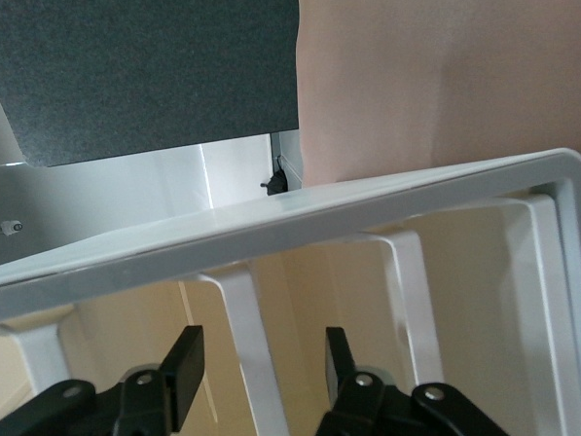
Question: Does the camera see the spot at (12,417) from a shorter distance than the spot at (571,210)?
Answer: Yes.

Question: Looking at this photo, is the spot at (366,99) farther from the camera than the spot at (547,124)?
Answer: Yes.

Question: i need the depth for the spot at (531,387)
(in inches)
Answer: 7.4 in.

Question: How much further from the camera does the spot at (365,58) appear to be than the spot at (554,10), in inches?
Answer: 7.0 in.

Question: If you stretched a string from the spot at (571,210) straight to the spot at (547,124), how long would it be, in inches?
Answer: 1.9 in.

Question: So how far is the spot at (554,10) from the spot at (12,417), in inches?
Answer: 9.8 in.

